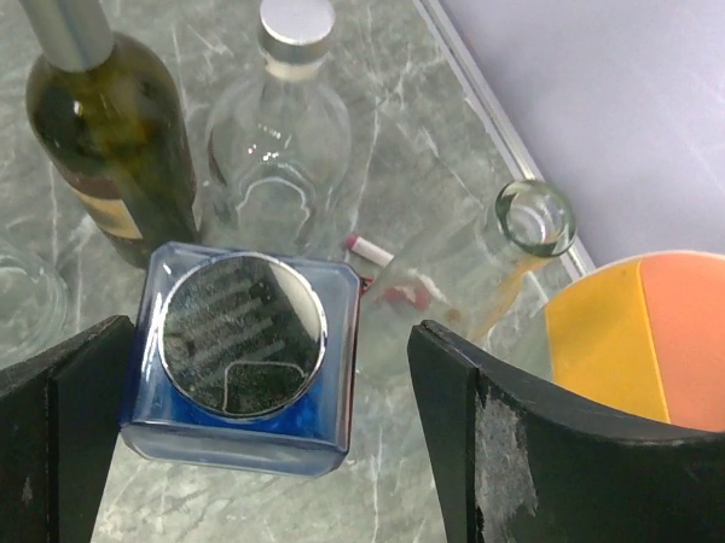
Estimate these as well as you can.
Determine the left-right offset of the bottle at column 103, row 100 from the fingertips. Roughly is fine. Use a full sentence.

The lateral shift required before the jaws line up with the bottle at column 103, row 100 is 8 centimetres to the left.

How much further along its pointing direction must the tool tip go to reach the level of the bottle at column 103, row 100? Roughly is fine. Use a full sentence.

The approach-axis offset between the TCP and the bottle at column 103, row 100 is 13 centimetres.

